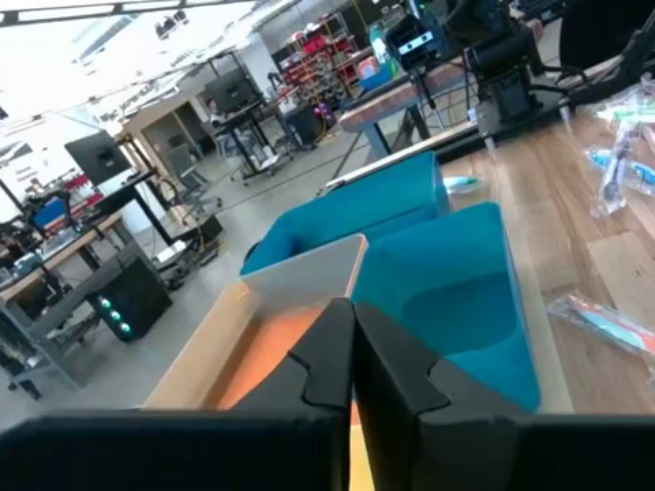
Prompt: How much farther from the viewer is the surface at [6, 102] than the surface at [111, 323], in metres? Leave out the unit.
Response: 1.30

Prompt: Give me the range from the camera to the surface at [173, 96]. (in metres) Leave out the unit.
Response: 5.99

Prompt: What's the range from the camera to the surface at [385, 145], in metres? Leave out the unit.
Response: 1.92

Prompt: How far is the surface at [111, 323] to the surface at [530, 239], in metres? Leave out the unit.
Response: 3.73

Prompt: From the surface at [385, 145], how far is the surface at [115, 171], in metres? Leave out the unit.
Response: 3.31

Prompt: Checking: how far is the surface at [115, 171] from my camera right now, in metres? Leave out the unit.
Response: 4.26

